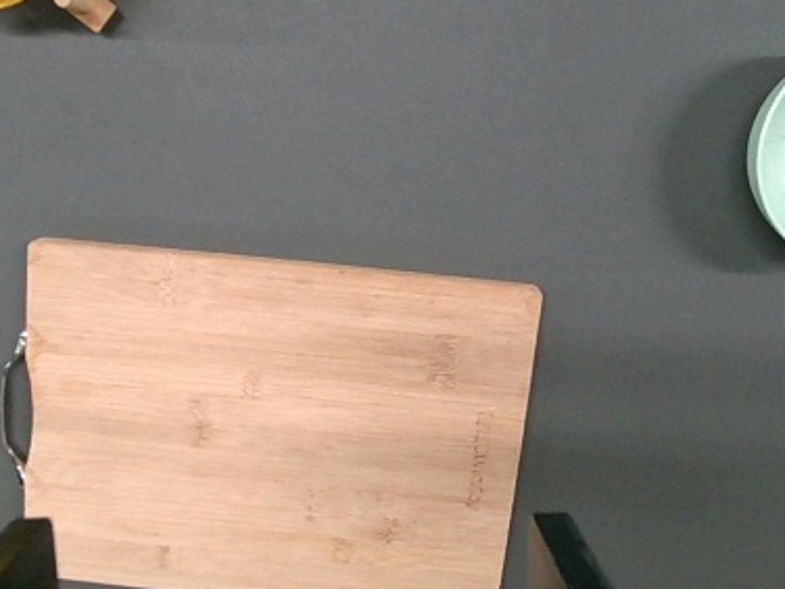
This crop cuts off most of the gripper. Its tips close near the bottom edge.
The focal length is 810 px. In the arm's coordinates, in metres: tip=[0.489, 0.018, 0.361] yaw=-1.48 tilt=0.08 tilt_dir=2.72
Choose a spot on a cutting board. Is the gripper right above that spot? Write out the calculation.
Cutting board: at (282, 431)
Spot straight below the gripper: (353, 270)
Offset right in the image ≈ -0.048 m
Offset up in the image ≈ -0.108 m
Image right, in the arm's axes = (cos(yaw), sin(yaw)) = (cos(-1.48), sin(-1.48)) = (0.091, -0.996)
Image up, in the arm's axes = (-sin(yaw), cos(yaw)) = (0.996, 0.091)
Move = offset right × image right + offset up × image up = -0.048 × (0.091, -0.996) + (-0.108) × (0.996, 0.091) = (-0.112, 0.038) m
Goal = tip + move = (0.489, 0.018) + (-0.112, 0.038) = (0.377, 0.056) m
Length of the move = √((-0.112)² + 0.038²) = 0.118 m
Lined up (within 0.02 m)? 0.118 ≥ 0.02, so no
